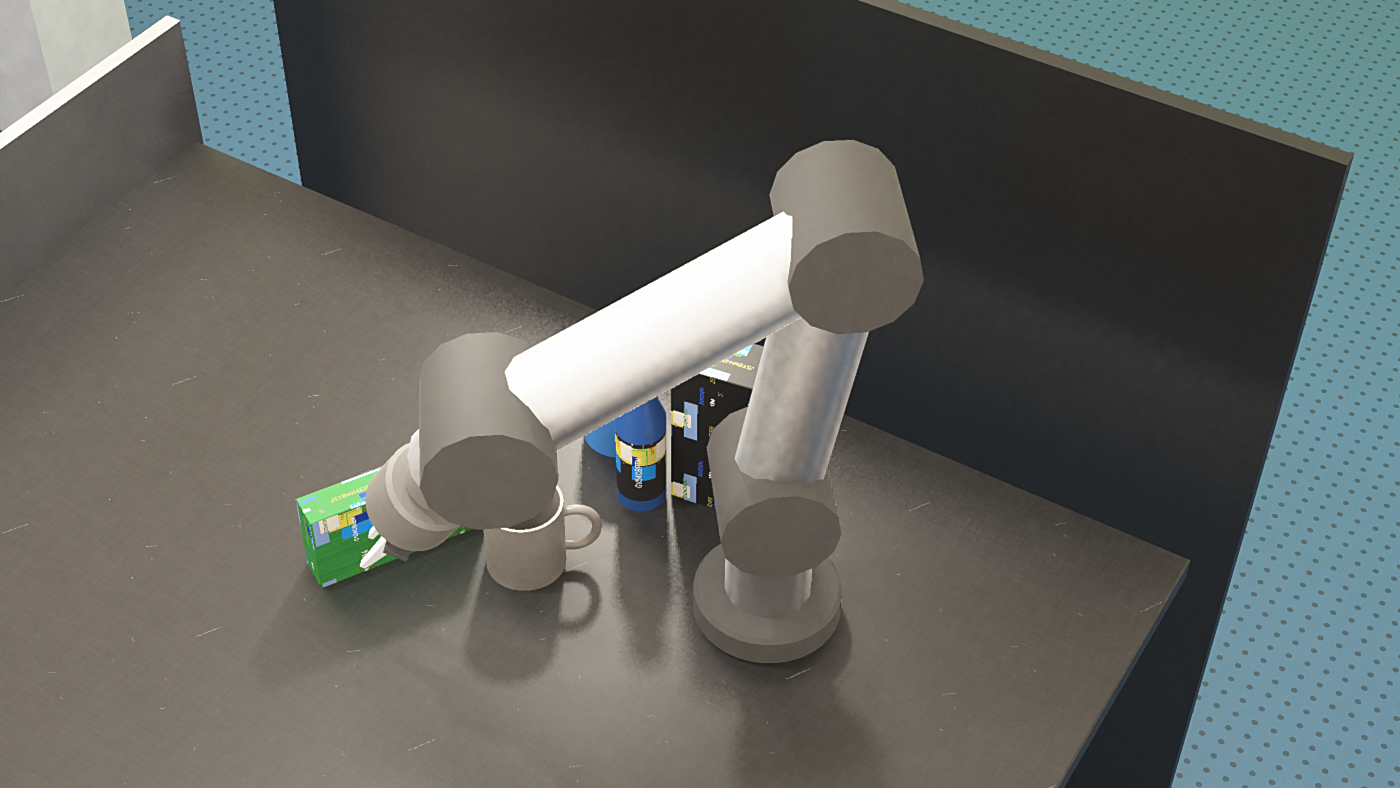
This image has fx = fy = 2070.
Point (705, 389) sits 2.01 meters from the camera.
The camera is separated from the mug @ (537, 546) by 2.00 meters.
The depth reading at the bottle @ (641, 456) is 2.06 meters.
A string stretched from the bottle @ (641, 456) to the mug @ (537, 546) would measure 0.14 meters.
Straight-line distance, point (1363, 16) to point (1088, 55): 0.58 meters.
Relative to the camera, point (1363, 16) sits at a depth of 4.12 meters.
